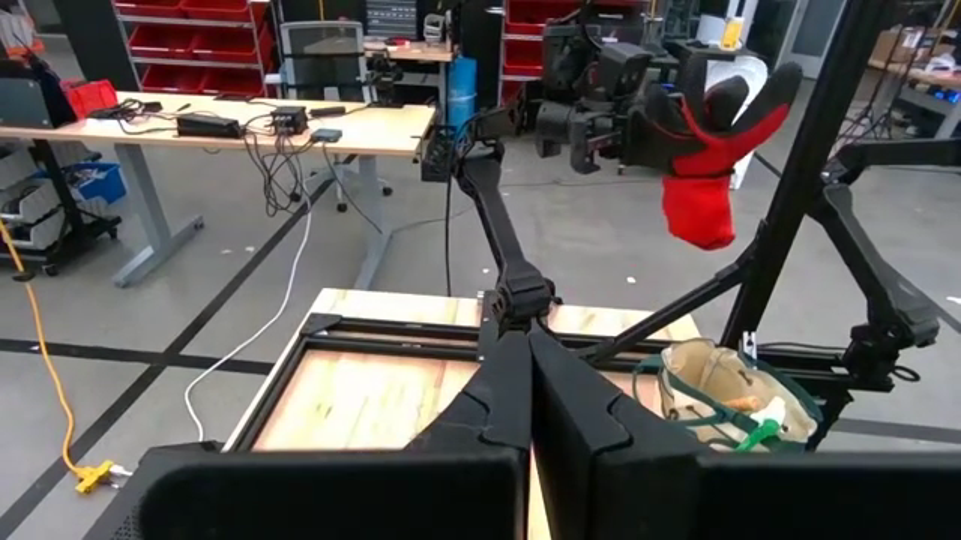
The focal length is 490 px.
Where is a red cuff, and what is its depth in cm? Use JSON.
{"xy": [695, 201], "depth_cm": 47.5}
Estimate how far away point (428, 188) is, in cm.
364.2
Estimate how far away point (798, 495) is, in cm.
3.5
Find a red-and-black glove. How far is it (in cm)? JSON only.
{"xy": [685, 129], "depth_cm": 45.9}
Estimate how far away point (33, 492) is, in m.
1.510
